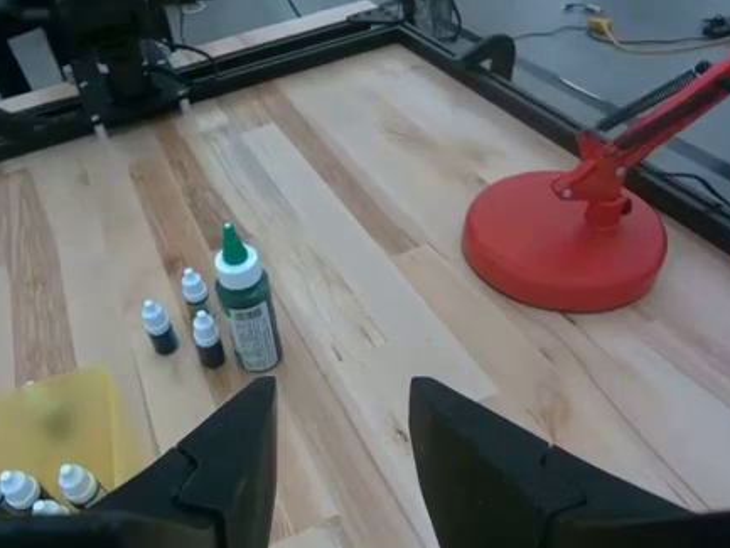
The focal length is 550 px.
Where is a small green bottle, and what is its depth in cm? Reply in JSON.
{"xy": [243, 285], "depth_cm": 33.5}
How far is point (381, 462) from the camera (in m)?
0.336
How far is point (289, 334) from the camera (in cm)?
41.5
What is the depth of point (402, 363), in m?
0.385
